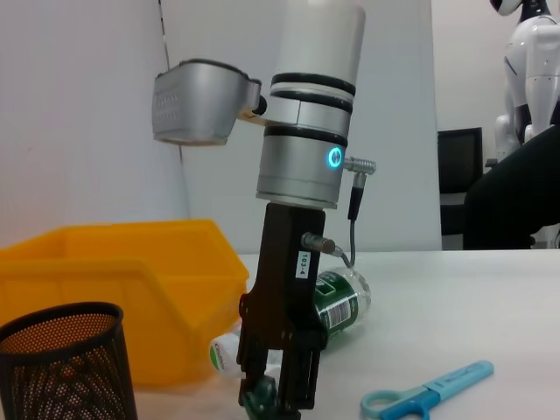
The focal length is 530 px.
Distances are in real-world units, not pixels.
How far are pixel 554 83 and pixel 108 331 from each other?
1.640 meters

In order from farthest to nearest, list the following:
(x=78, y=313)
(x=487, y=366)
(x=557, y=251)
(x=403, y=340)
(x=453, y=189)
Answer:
(x=453, y=189), (x=557, y=251), (x=403, y=340), (x=487, y=366), (x=78, y=313)

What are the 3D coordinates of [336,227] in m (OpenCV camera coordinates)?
(0.094, 0.024, 0.803)

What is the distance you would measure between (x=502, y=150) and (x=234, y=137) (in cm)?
150.0

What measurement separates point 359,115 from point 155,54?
0.315 metres

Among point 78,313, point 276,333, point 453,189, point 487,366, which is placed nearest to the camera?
point 276,333

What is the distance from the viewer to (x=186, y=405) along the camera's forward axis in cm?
42.1

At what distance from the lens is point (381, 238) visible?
0.785 m

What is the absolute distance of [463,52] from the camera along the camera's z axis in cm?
233.9

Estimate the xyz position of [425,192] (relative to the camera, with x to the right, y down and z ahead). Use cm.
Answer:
(21.3, -2.7, 75.2)

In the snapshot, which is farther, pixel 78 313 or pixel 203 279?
pixel 203 279

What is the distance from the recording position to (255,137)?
81.2 cm

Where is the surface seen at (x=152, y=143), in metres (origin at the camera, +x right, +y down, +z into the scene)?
(-0.178, -0.100, 0.782)

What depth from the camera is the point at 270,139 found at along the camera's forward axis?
32.2 cm

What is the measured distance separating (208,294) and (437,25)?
2.160 meters

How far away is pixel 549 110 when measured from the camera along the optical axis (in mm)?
1618

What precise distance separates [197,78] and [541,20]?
167.7 cm

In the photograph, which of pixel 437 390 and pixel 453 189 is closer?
pixel 437 390

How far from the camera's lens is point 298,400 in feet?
1.075

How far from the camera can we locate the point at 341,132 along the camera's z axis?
319 mm

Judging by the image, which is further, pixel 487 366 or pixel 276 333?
pixel 487 366

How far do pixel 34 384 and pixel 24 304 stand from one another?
183 mm

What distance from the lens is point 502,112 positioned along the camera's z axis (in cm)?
234.6
